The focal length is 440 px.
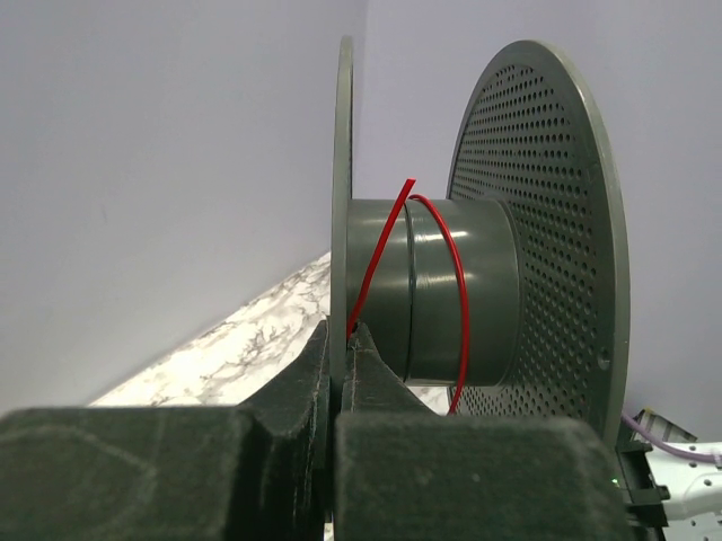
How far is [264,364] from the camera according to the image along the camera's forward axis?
843 millimetres

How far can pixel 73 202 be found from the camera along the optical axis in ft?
1.877

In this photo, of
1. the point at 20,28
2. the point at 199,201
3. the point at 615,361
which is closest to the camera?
the point at 615,361

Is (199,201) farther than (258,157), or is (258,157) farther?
(258,157)

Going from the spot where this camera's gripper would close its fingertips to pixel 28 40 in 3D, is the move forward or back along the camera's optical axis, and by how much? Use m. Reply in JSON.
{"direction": "forward", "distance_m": 0.308}

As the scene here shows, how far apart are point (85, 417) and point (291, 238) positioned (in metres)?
0.949

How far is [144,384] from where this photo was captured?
78.8 cm

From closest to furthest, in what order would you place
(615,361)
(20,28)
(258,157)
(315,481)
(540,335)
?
(315,481), (615,361), (540,335), (20,28), (258,157)

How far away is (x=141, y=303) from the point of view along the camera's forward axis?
2.433 feet

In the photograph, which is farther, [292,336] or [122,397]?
[292,336]

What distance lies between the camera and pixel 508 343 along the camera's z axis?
156mm

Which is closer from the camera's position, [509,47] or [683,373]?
[509,47]

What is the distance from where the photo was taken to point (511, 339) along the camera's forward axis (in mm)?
155

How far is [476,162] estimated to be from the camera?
0.207 m

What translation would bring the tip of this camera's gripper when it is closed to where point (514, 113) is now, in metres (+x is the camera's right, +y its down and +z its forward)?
(0.063, -0.080, 0.015)

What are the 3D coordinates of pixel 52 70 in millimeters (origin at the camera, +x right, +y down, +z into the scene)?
(-346, -228, 485)

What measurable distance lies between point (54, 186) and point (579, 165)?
24.44 inches

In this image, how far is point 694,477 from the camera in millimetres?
416

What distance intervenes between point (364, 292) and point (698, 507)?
46.9 cm

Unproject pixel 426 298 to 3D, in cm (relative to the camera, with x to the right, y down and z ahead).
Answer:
(2.2, 0.8, 15.3)

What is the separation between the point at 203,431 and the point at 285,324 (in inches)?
35.63

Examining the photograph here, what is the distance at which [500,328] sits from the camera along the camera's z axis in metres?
0.155

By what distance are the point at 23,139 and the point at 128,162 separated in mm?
123

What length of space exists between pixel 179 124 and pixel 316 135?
296 millimetres

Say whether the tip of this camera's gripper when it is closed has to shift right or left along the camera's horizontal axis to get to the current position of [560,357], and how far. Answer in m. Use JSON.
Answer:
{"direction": "right", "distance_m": 0.063}

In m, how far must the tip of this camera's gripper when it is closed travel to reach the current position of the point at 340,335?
0.048

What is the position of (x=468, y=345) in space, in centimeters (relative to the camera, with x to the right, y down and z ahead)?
(3.7, 2.5, 15.7)
